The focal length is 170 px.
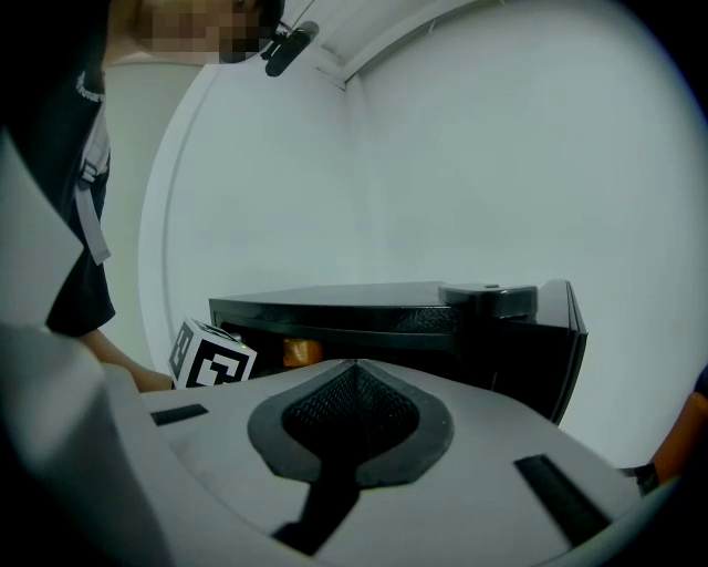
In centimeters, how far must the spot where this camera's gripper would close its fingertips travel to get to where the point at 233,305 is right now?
16.9

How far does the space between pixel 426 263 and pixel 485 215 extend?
34.9 centimetres

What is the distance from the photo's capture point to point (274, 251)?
675 mm

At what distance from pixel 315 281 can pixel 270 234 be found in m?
0.304

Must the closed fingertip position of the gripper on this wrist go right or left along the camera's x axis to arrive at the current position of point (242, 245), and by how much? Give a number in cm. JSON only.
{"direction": "left", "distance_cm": 44.0}

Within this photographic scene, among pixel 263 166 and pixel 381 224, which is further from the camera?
pixel 381 224

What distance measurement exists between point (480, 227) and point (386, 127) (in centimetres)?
83.3

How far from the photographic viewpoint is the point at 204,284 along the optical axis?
1.598ft

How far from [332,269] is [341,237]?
194 mm

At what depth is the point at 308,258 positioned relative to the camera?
2.564 feet

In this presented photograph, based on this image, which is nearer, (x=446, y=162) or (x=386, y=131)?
(x=446, y=162)

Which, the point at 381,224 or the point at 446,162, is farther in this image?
the point at 381,224

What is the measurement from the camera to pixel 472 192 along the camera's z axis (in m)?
0.609

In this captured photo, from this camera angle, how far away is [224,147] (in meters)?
0.495

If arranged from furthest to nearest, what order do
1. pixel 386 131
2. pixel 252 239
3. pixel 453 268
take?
pixel 386 131
pixel 453 268
pixel 252 239

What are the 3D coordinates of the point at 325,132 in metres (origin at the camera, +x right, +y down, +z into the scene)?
(-0.186, -0.937, 0.849)

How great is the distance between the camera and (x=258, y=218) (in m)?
0.625

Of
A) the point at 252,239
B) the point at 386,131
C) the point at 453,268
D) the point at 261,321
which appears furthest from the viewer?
the point at 386,131

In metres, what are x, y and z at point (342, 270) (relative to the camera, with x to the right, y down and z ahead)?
(-0.071, -0.051, 0.916)

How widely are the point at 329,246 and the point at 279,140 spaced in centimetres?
62.5

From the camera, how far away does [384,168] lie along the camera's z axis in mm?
877

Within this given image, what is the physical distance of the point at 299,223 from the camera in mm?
751

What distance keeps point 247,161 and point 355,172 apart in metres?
0.659

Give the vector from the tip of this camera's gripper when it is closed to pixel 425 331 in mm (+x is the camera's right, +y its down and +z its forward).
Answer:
(64, -11, 20)

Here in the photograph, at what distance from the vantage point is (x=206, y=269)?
49.4 centimetres

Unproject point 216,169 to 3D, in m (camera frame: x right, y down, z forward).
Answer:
(-0.568, -0.450, 0.491)
